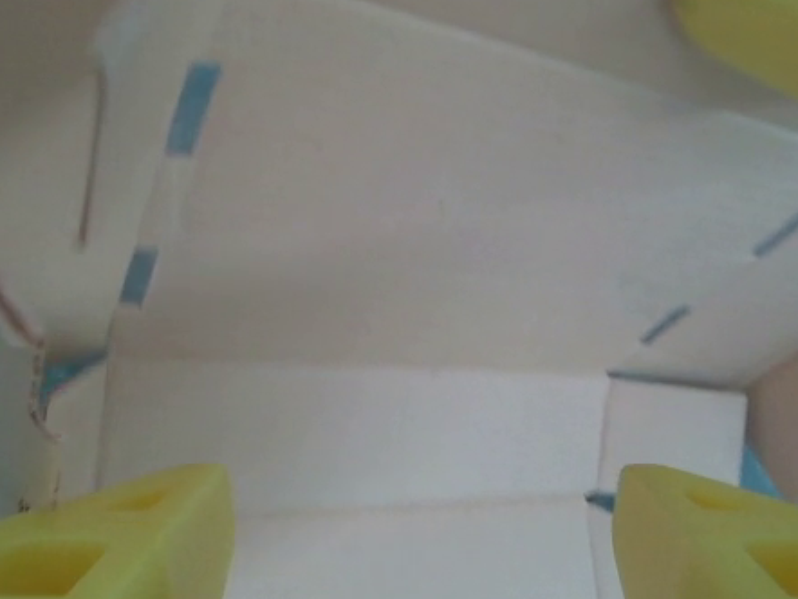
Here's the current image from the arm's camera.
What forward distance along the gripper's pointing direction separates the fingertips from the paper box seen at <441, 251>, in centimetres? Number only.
6.1

